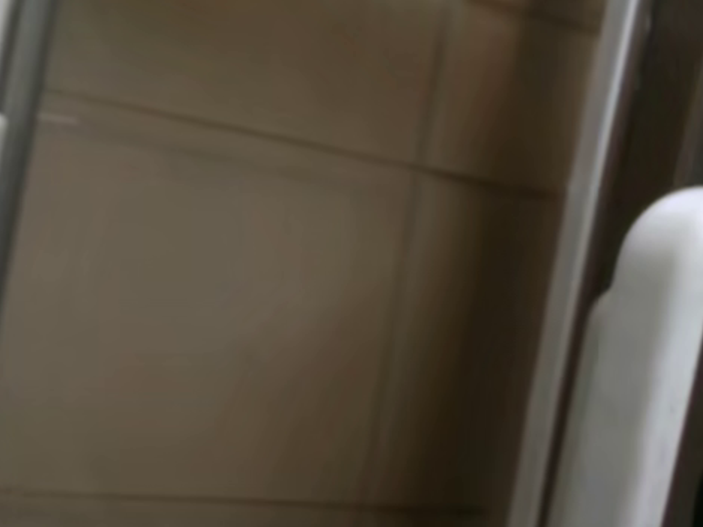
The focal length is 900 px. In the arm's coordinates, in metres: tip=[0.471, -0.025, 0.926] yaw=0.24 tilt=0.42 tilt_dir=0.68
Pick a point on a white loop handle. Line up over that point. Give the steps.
White loop handle: pixel (664, 393)
Where the gripper would land: (98, 236)
Offset right in the picture ~ 0.094 m
Offset up in the picture ~ -0.013 m
Picture right, in the arm's axes = (cos(yaw), sin(yaw)) = (cos(0.24), sin(0.24)) = (0.971, 0.238)
Picture up, in the arm's axes = (-sin(yaw), cos(yaw)) = (-0.238, 0.971)
Move = offset right * picture right + offset up * picture up = 0.094 * (0.971, 0.238) + (-0.013) * (-0.238, 0.971) = (0.094, 0.010) m
New position = tip + move = (0.471, -0.025) + (0.094, 0.010) = (0.565, -0.015) m
Distance to move = sqrt(0.094**2 + 0.010**2) = 0.095 m
Already lined up (within 0.02 m)? 0.095 >= 0.02, so no
